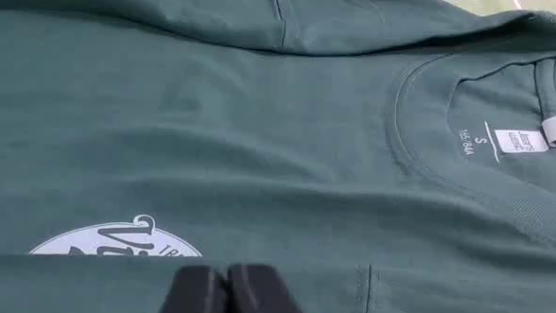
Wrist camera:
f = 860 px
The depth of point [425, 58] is 47.6 centimetres.
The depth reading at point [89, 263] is 33.3 centimetres.
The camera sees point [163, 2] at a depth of 48.8 centimetres.
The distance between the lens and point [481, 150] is 41.1 centimetres.
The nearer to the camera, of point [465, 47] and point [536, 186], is point [536, 186].
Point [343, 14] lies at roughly 50.8 centimetres from the camera.
